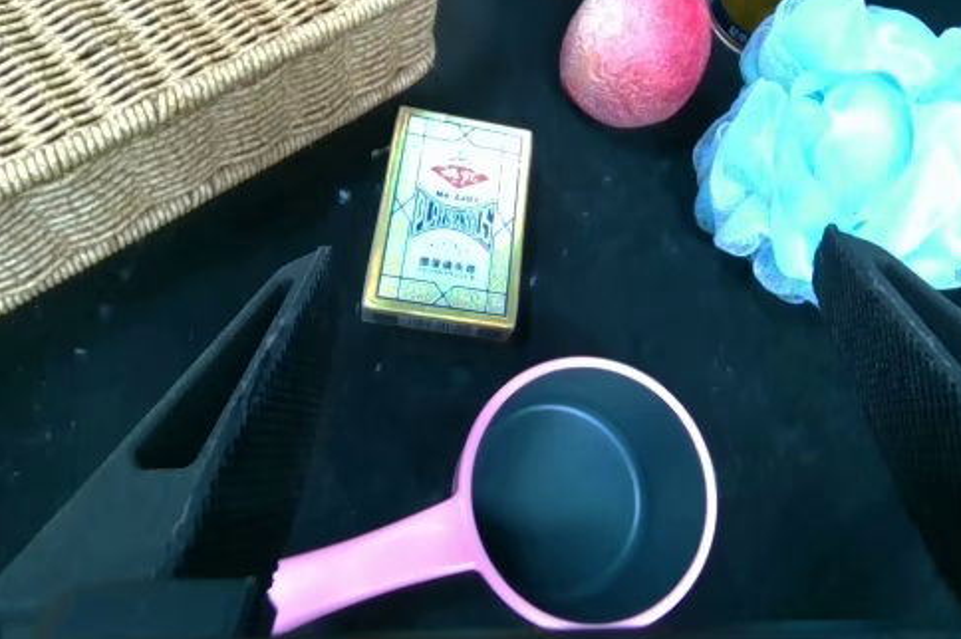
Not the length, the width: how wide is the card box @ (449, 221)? Somewhere near 6.0 centimetres.
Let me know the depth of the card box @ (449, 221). 26.6 centimetres from the camera.
